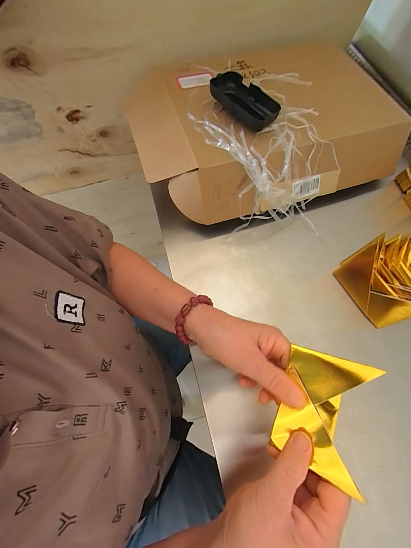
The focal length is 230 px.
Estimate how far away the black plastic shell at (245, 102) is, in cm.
34.8
